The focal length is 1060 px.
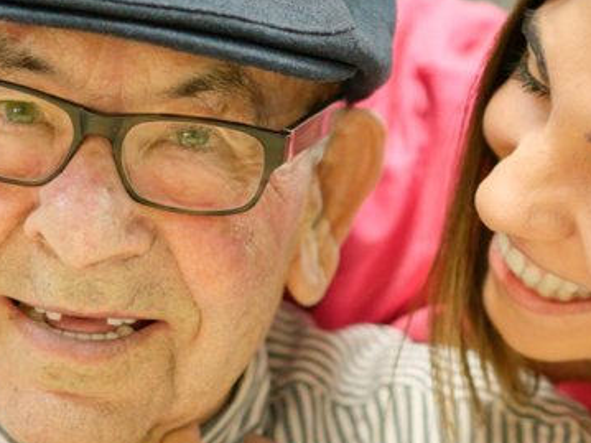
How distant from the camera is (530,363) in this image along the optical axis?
1.57 metres

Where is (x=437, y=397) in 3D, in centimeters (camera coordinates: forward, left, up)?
(143, -19, -24)

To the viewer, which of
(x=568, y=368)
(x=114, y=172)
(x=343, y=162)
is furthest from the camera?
(x=568, y=368)

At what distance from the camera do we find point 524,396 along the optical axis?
4.80ft

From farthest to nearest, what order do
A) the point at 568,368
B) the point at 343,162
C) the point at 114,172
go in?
the point at 568,368, the point at 343,162, the point at 114,172

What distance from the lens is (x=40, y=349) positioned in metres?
1.15

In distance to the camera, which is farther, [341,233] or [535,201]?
[341,233]

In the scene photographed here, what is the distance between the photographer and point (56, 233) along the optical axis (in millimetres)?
1074

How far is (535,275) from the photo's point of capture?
4.48ft

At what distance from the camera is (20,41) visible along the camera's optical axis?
108 centimetres

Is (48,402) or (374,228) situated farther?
(374,228)

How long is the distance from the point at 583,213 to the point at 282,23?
1.39 feet

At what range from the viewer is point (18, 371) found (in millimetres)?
1158

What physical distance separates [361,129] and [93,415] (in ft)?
1.58

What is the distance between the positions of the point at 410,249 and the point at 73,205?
819mm

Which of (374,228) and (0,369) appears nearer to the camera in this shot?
(0,369)

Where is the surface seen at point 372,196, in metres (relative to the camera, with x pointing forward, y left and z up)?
(1.83, -0.13, 0.04)

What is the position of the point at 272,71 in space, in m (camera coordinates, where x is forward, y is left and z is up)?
(1.08, 0.02, 0.15)

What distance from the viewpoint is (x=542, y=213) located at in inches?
47.5

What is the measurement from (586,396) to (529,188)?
53cm

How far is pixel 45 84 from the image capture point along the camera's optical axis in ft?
3.57

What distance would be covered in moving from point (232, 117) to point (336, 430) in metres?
0.55

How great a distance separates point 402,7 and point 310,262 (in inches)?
35.4
